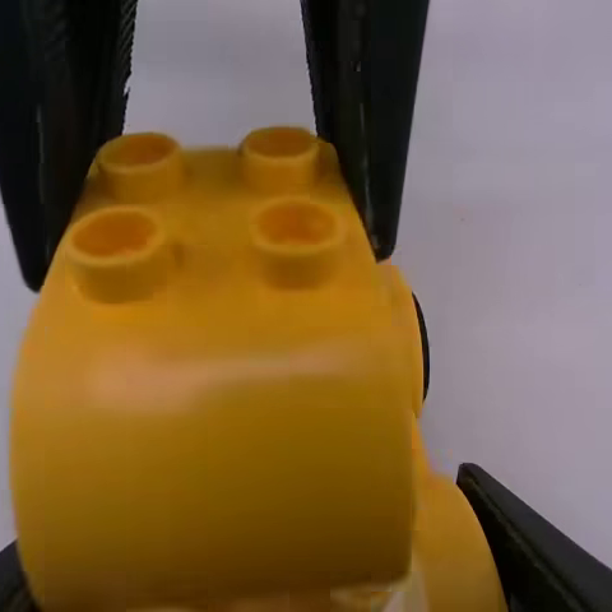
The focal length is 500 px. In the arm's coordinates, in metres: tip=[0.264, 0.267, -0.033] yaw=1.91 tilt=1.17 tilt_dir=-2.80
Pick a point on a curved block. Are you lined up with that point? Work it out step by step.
Curved block: at (214, 473)
Going straight down, the gripper lands at: (294, 495)
Error right in the image ≈ -0.006 m
Error up in the image ≈ -0.018 m, ignoring height (the point only appears above the landing spot because of the viewpoint)
Image right, in the arm's axes = (cos(yaw), sin(yaw)) = (cos(1.91), sin(1.91)) = (-0.333, 0.943)
Image up, in the arm's axes = (-sin(yaw), cos(yaw)) = (-0.943, -0.333)
Move = error right × image right + error up × image up = -0.006 × (-0.333, 0.943) + (-0.018) × (-0.943, -0.333) = (0.019, 0.000) m
Goal = tip + move = (0.264, 0.267) + (0.019, 0.000) = (0.283, 0.267) m
Length of the move = √(0.019² + 0.000²) = 0.019 m
Lined up (within 0.02 m)? 0.019 < 0.02, so yes
